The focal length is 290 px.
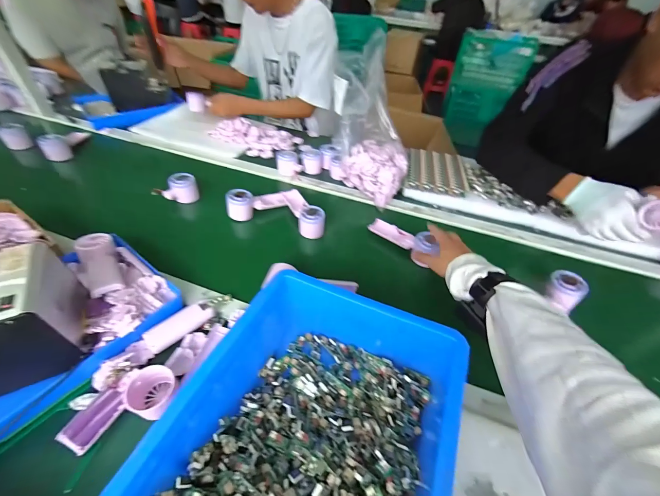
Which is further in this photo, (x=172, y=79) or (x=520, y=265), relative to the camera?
(x=172, y=79)

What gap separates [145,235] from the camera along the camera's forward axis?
3.596 feet

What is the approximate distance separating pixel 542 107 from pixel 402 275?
1.773ft

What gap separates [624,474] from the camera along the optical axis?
21.2 cm

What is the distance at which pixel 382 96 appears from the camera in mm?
748

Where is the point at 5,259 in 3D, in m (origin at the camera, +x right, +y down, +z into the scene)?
(-0.417, 0.014, 0.369)

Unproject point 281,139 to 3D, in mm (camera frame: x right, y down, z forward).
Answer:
(-159, -353, 937)

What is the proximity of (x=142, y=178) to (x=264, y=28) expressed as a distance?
0.698 metres

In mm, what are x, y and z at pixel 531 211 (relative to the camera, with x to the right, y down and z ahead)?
(497, -89, 706)

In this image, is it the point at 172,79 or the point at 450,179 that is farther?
the point at 172,79

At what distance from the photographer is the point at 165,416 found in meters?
0.277

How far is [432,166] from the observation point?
82.5 centimetres

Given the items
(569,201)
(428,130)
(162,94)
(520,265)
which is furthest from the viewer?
(428,130)

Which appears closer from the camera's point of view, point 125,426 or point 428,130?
point 125,426

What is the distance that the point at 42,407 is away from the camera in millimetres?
373

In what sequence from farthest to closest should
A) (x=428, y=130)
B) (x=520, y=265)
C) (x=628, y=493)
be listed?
(x=428, y=130)
(x=520, y=265)
(x=628, y=493)

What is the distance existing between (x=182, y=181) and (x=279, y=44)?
0.699 meters

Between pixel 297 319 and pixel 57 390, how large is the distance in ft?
1.085

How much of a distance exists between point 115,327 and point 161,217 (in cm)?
83.5

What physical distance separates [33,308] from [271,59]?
1.093m

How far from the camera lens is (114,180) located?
974 mm

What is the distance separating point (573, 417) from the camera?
0.261 m

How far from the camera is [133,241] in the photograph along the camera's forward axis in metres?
1.069
